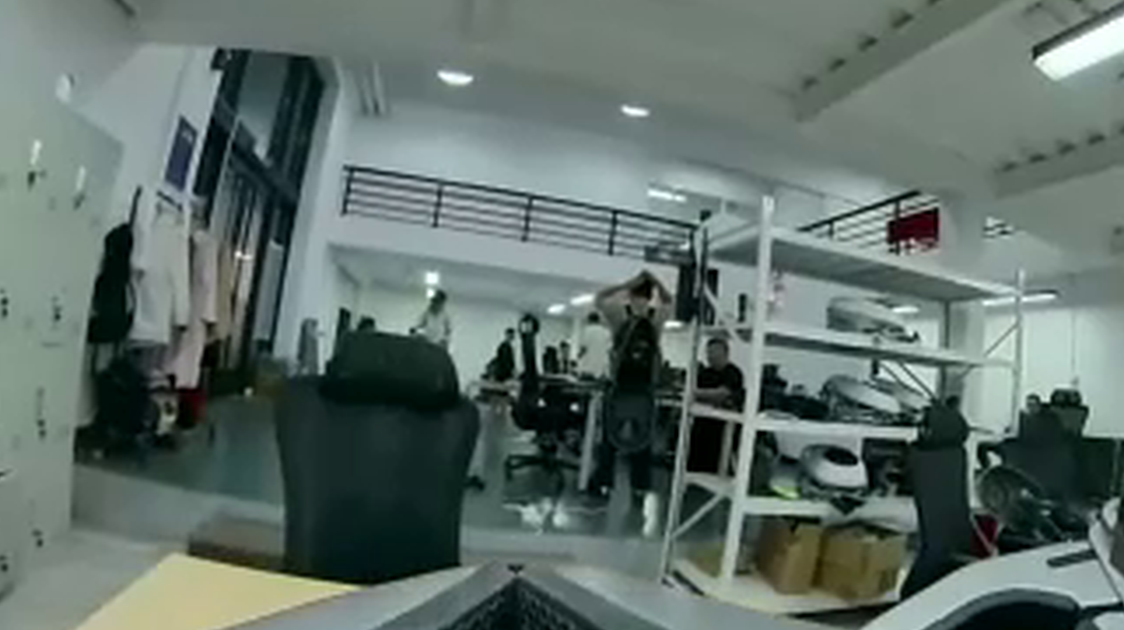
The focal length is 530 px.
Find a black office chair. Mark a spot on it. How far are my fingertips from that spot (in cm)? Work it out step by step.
Where the fingertips would meet: pixel (540, 552), depth ≈ 11.0 cm
Black office chair: pixel (376, 456), depth ≈ 119.4 cm
Ahead = object depth − fingertip depth = 119.4 − 11.0 = 108.4 cm
Right of the fingertips ≈ -30.7 cm
Down from the fingertips ≈ 29.1 cm
Total distance = √(ahead² + right² + down²) = √(108.4² + (-30.7)² + 29.1²) = 116.4 cm
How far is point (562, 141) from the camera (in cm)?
459.0
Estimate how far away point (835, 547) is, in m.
2.17
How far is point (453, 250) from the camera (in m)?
4.49
